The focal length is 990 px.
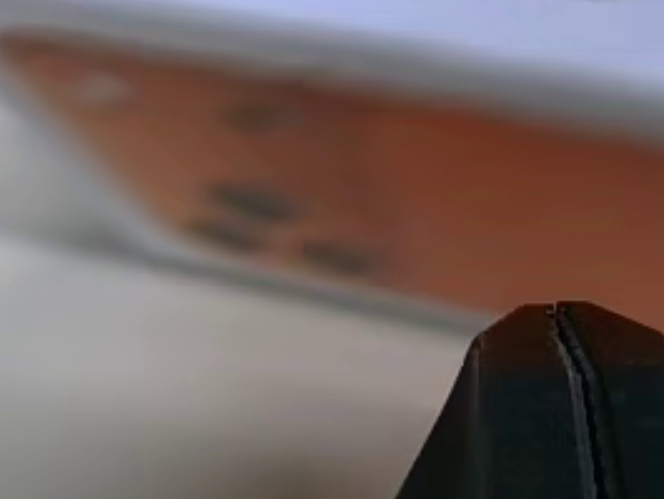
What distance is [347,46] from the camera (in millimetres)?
102

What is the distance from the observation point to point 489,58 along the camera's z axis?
97 mm

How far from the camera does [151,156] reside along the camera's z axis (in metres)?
0.147

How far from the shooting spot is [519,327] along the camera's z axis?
0.086 metres

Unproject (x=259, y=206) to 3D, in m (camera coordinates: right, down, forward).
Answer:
(-0.010, -0.006, 0.151)

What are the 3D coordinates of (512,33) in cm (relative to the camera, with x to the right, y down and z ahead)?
(1.8, -2.1, 9.7)

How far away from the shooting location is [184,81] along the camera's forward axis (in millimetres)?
122

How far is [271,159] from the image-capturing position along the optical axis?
0.442 ft

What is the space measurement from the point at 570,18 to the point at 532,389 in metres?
0.042

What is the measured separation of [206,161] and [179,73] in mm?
24

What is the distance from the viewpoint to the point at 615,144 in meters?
0.103

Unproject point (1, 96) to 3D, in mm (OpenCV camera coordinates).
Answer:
(-45, -21, 144)

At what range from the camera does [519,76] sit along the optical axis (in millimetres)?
98

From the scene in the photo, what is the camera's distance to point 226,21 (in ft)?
0.346
